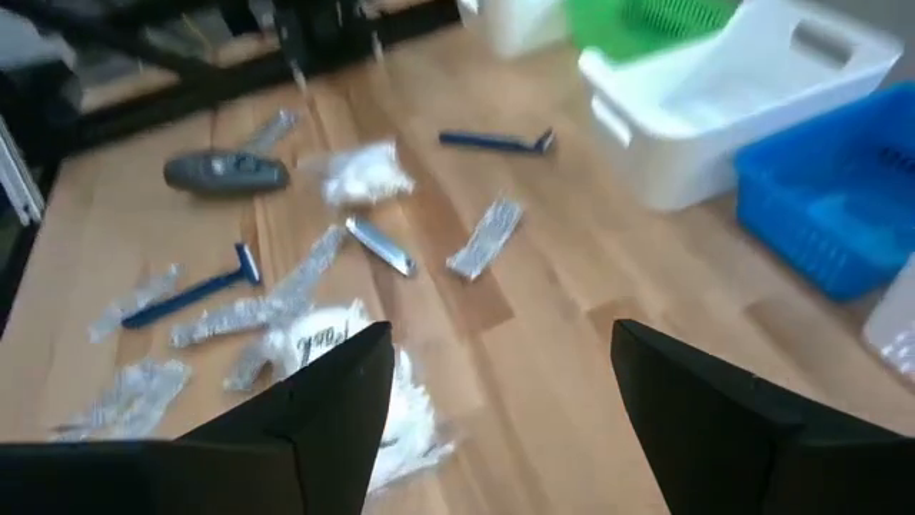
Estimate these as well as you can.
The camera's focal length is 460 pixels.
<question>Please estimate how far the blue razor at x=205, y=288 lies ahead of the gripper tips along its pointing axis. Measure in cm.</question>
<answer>26.1</answer>
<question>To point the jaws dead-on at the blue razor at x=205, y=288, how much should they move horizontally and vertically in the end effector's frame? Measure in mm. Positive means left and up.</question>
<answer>[235, -107]</answer>
